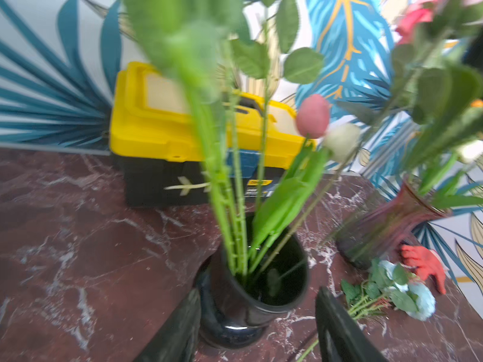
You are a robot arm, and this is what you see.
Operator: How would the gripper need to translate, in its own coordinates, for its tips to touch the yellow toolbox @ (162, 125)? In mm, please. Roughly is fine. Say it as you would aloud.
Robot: Left one hundred twenty-three millimetres / up twenty-nine millimetres / forward two hundred millimetres.
